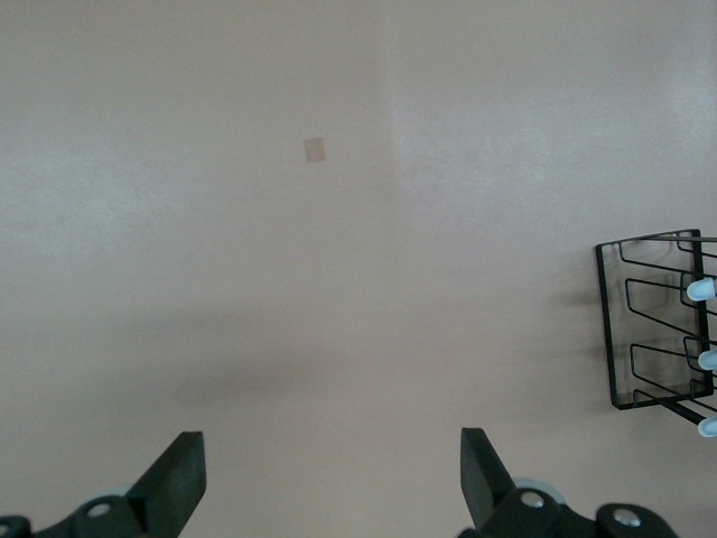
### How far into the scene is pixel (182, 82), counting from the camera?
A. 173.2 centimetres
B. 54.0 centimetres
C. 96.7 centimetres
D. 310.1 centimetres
B.

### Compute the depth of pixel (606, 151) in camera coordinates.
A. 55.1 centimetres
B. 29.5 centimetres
A.

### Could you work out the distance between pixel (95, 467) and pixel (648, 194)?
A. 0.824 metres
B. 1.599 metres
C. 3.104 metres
A.

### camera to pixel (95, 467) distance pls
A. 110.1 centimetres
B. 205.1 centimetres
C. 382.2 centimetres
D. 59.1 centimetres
D.

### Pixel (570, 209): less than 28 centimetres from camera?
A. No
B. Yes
A.

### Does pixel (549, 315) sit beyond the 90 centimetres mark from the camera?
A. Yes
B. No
B.

